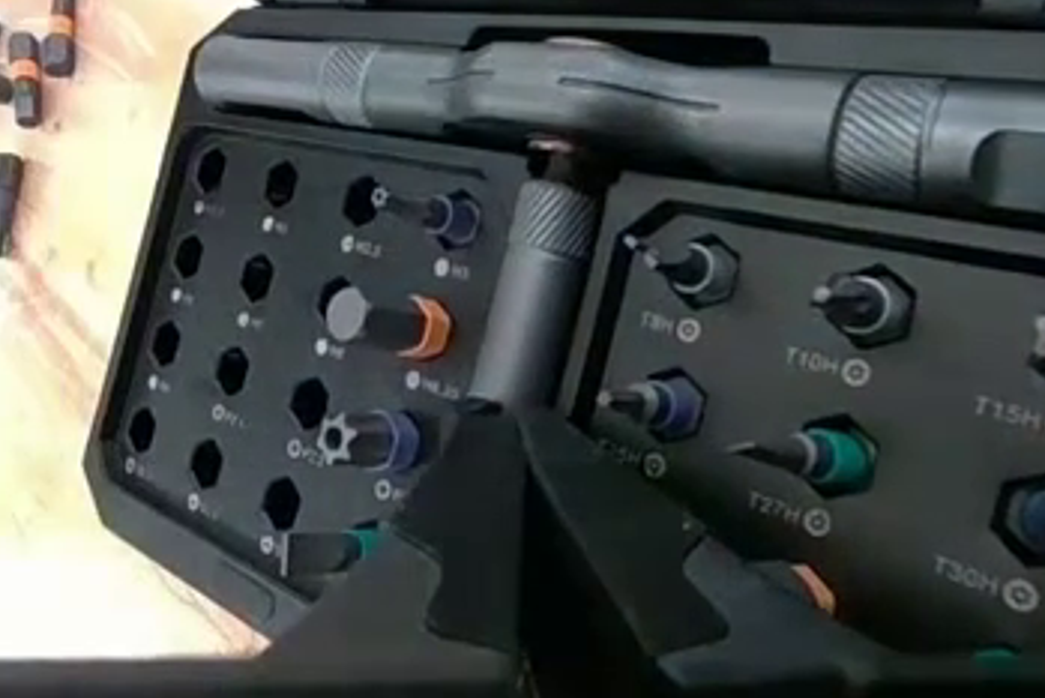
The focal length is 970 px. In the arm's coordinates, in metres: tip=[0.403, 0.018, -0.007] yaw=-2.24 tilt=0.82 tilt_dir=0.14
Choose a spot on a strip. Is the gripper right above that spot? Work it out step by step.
Strip: at (540, 357)
Where the gripper would land: (572, 453)
Error right in the image ≈ -0.002 m
Error up in the image ≈ 0.011 m
Image right, in the arm's axes = (cos(yaw), sin(yaw)) = (cos(-2.24), sin(-2.24)) = (-0.620, -0.784)
Image up, in the arm's axes = (-sin(yaw), cos(yaw)) = (0.784, -0.620)
Move = error right × image right + error up × image up = -0.002 × (-0.620, -0.784) + 0.011 × (0.784, -0.620) = (0.010, -0.005) m
Target = tip + move = (0.403, 0.018) + (0.010, -0.005) = (0.413, 0.013) m
Distance to move = √(0.010² + (-0.005)²) = 0.011 m
Lined up (within 0.02 m)? 0.011 < 0.02, so yes
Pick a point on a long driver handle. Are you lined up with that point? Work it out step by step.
Long driver handle: at (836, 124)
Where the gripper would land: (572, 453)
Error right in the image ≈ 0.033 m
Error up in the image ≈ 0.034 m
Image right, in the arm's axes = (cos(yaw), sin(yaw)) = (cos(-2.24), sin(-2.24)) = (-0.620, -0.784)
Image up, in the arm's axes = (-sin(yaw), cos(yaw)) = (0.784, -0.620)
Move = error right × image right + error up × image up = 0.033 × (-0.620, -0.784) + 0.034 × (0.784, -0.620) = (0.006, -0.047) m
Target = tip + move = (0.403, 0.018) + (0.006, -0.047) = (0.409, -0.029) m
Distance to move = √(0.006² + (-0.047)²) = 0.047 m
Lined up (within 0.02 m)? 0.047 ≥ 0.02, so no
